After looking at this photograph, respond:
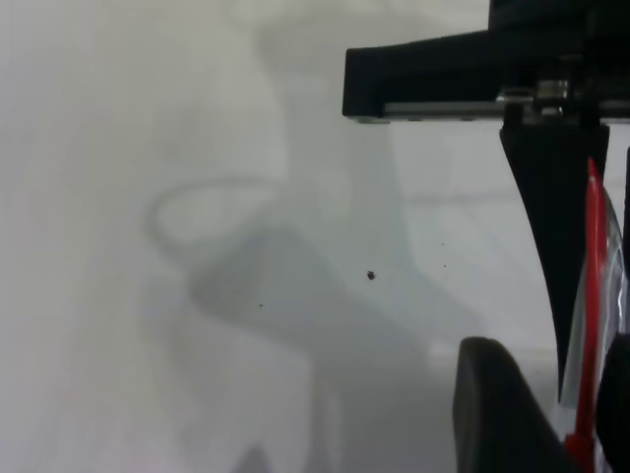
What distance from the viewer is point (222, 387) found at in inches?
10.40

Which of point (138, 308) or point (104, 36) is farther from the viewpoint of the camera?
point (104, 36)

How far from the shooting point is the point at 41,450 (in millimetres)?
235

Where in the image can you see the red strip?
[591,297]

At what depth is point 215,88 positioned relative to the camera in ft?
1.095

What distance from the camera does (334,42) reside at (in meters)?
0.374

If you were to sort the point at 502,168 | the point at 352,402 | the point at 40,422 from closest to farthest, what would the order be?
the point at 40,422 < the point at 352,402 < the point at 502,168

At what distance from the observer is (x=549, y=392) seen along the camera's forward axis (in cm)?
31.2

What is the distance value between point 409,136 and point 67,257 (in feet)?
0.659

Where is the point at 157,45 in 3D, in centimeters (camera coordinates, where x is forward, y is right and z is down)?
(33.5, -9.1, -10.9)

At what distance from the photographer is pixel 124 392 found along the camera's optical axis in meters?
0.252

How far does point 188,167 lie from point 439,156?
0.148 meters

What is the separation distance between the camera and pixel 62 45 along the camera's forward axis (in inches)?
12.53

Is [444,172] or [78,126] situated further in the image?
[444,172]

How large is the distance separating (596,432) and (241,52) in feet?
0.953

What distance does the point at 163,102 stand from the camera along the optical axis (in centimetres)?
32.0

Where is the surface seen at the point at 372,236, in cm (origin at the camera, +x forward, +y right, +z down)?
(32.1, 2.7, -0.4)

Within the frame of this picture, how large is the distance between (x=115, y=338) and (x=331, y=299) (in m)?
0.101
